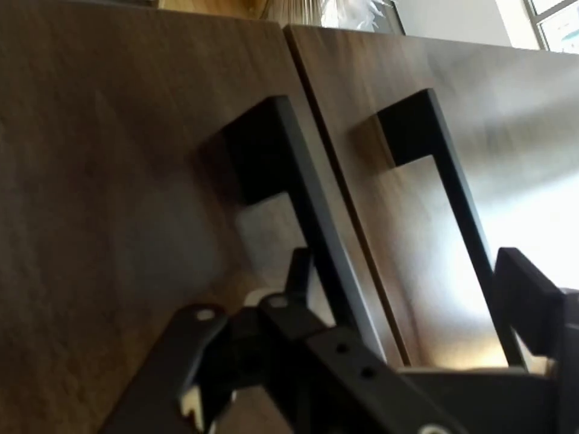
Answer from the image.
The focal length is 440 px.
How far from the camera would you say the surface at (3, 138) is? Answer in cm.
13.1 cm
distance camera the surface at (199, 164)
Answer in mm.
168 mm
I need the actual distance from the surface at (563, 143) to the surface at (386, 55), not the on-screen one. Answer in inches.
10.9 in
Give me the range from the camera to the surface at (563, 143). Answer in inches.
17.1 in
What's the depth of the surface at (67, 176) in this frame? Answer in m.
0.138 m
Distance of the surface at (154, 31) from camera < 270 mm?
yes
